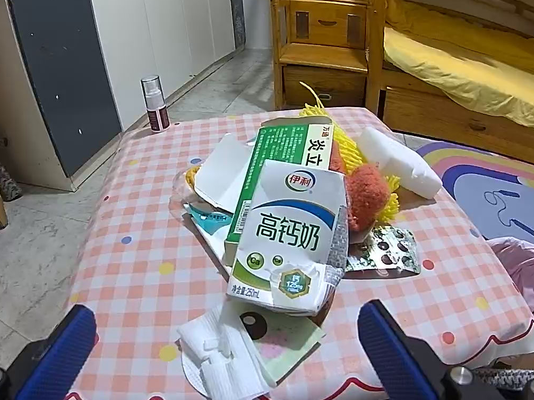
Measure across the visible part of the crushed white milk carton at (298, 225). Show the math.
Physical size ≈ 10.4 cm
Edges: (277, 309), (313, 167)
Size in the image = √((313 − 277)² + (309 − 167)²) = 146 px
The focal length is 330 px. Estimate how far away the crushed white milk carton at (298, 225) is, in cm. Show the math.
Distance = focal length × physical size / size in the image = 330 × 10.4 / 146 = 23.5 cm
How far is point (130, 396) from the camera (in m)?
0.211
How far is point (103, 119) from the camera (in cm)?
126.1
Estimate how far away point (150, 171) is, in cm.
44.4
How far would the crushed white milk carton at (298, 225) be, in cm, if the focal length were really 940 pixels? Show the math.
Distance = focal length × physical size / size in the image = 940 × 10.4 / 146 = 67.0 cm
